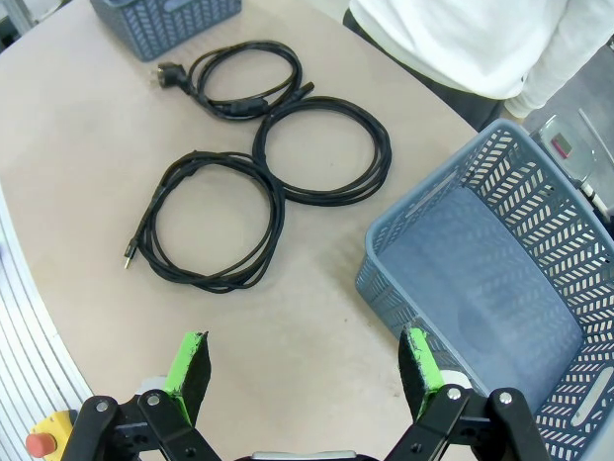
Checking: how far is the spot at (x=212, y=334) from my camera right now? around 35.7 cm
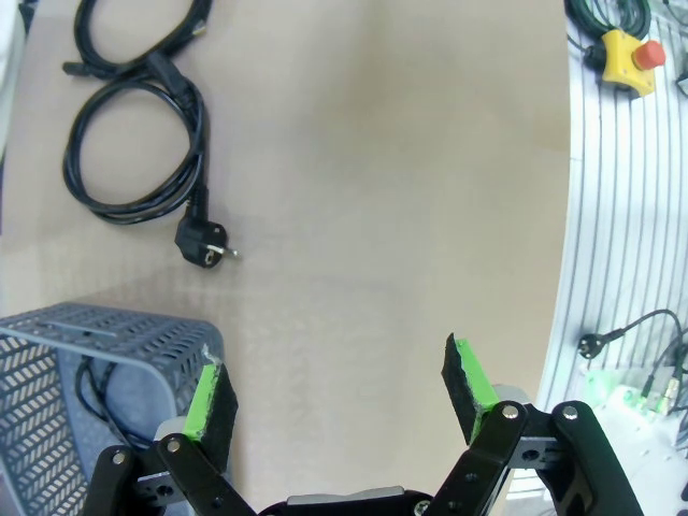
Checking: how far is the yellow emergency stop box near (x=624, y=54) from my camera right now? around 36.7 cm
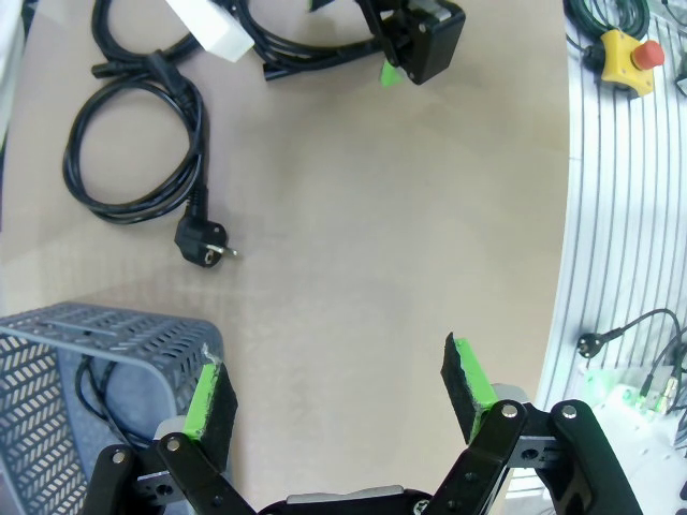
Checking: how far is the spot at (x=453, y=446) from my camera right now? around 34.4 cm
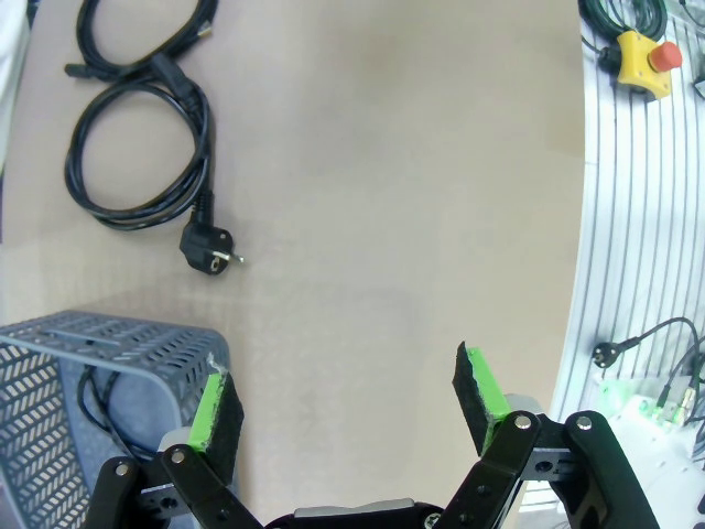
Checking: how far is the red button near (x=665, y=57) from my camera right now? around 33.0 cm
